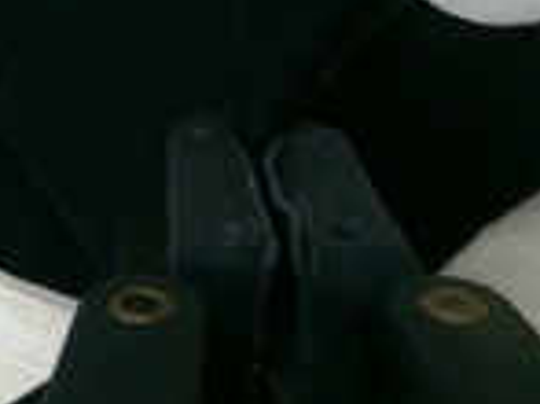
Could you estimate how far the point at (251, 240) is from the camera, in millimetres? 79 millimetres
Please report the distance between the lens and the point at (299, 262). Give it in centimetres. 8.3 centimetres
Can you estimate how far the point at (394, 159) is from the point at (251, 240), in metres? 0.099 metres
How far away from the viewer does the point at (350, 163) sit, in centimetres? 9.6 centimetres
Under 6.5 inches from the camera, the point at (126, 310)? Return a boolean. true
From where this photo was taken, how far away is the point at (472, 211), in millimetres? 177 millimetres
